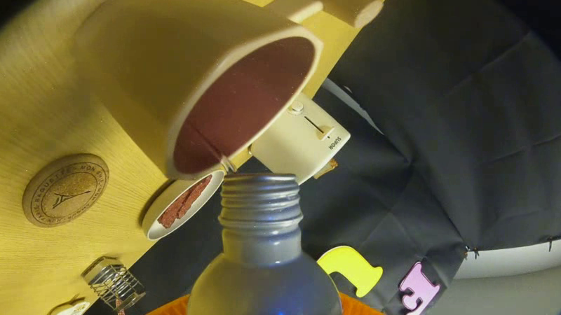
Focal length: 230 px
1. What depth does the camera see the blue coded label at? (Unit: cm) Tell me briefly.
No blue coded label in view, so I can't say.
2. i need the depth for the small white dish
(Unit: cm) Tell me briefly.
Maybe 43.8 cm.
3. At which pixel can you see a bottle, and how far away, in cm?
(265, 302), 6.1 cm
